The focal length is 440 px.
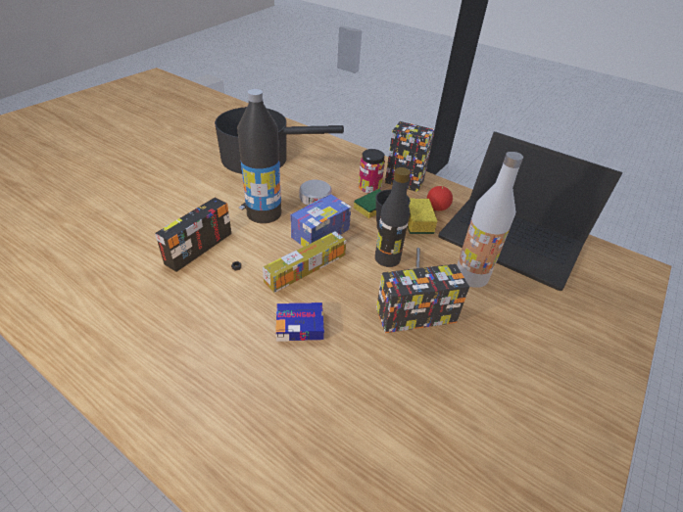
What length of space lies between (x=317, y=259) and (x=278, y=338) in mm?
207

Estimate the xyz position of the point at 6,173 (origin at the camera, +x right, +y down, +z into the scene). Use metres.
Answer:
(-0.905, -0.222, 1.188)

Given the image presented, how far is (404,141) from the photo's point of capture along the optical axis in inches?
45.56

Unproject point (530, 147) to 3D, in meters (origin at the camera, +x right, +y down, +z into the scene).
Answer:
(0.459, -0.264, 1.074)

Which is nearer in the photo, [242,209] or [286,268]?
[286,268]

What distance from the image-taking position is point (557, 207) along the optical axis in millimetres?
1091

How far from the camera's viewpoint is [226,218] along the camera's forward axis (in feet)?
3.33

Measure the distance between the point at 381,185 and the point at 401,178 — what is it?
1.192 feet

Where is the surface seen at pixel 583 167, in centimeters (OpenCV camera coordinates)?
(56.1, -20.4, 102.8)

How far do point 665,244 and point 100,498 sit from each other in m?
2.81

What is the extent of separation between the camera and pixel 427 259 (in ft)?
3.36

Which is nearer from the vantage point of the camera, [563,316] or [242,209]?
[563,316]

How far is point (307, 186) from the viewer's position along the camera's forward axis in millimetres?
1161

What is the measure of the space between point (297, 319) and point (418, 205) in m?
0.47

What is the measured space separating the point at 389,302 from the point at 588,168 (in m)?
0.60

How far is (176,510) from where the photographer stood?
1294mm

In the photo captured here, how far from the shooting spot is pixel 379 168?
1.16 metres

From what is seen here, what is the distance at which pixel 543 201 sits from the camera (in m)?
1.10

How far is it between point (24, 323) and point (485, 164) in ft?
3.56

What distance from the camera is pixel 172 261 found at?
0.93 meters
